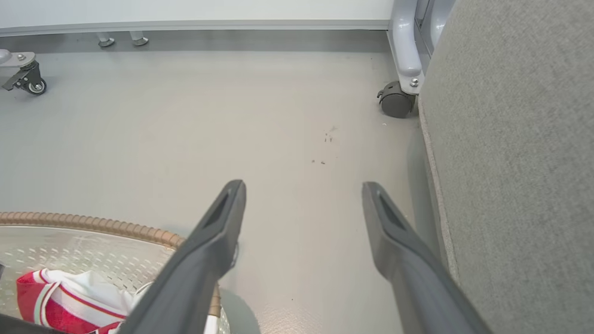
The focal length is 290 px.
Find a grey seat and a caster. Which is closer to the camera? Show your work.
Grey seat: pixel (548, 90), depth ~ 15.3 cm
Caster: pixel (397, 102), depth ~ 48.4 cm
Comparison: 15.3 < 48.4
Closer to the camera: grey seat
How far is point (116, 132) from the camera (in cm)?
52.2
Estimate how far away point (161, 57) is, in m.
0.66
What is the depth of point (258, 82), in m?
0.58
